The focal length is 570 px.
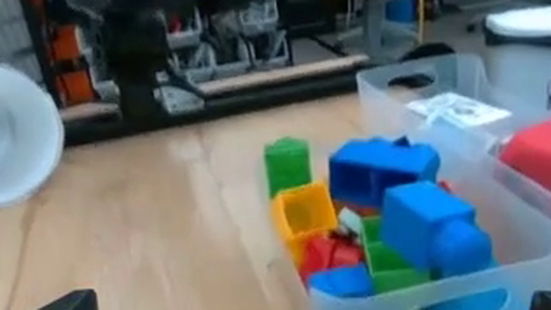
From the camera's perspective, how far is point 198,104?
0.698m

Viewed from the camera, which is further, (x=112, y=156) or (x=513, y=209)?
(x=112, y=156)

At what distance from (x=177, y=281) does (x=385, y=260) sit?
0.157 meters

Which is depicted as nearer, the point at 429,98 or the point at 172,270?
the point at 172,270

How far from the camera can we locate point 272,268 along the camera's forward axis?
1.313 feet

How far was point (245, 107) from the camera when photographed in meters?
0.692

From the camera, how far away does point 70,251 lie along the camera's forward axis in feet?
1.455

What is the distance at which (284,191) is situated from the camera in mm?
397

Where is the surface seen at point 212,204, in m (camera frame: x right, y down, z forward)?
(-0.055, 0.044, 0.494)

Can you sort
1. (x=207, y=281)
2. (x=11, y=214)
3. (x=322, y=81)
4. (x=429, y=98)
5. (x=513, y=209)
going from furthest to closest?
(x=322, y=81) → (x=429, y=98) → (x=11, y=214) → (x=207, y=281) → (x=513, y=209)

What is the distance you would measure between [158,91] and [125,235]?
0.298 m

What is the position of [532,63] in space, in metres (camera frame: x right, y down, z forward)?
(0.968, -0.338, 2.187)

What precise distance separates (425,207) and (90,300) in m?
0.221

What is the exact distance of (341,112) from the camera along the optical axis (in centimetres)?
66.6

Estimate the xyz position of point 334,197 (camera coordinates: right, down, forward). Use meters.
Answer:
(0.038, 0.027, 0.364)

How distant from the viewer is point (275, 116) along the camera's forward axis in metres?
0.676

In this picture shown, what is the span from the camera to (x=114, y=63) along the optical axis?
0.712 meters

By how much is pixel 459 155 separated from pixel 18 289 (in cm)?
33.1

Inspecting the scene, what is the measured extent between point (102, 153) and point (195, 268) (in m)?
0.256

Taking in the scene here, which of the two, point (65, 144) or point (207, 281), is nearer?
point (207, 281)

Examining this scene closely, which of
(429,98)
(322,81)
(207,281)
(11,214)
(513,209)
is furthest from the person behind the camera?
(322,81)

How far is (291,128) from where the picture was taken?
2.097 ft

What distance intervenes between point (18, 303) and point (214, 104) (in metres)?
0.366
